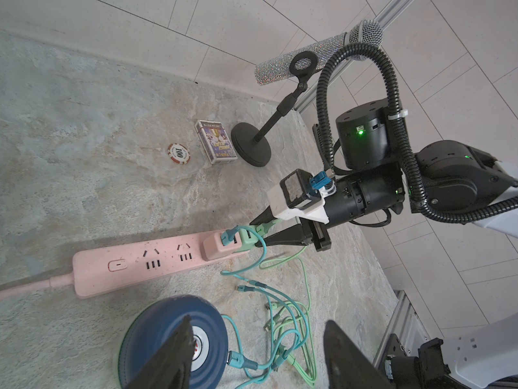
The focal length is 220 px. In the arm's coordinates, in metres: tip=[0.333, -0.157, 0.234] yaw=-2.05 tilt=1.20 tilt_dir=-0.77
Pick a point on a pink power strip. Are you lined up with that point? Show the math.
Pink power strip: at (114, 268)
Spot straight below the gripper: (137, 356)
Error right in the image ≈ -0.053 m
Error up in the image ≈ 0.072 m
Image right, in the arm's axes = (cos(yaw), sin(yaw)) = (cos(-2.05), sin(-2.05)) = (-0.461, -0.887)
Image up, in the arm's axes = (-sin(yaw), cos(yaw)) = (0.887, -0.461)
Move = error right * image right + error up * image up = -0.053 * (-0.461, -0.887) + 0.072 * (0.887, -0.461) = (0.088, 0.014) m
Target = tip + move = (0.333, -0.157) + (0.088, 0.014) = (0.421, -0.143) m
Length of the move = sqrt(0.088^2 + 0.014^2) = 0.089 m
Lined up (within 0.02 m)? 0.089 >= 0.02, so no
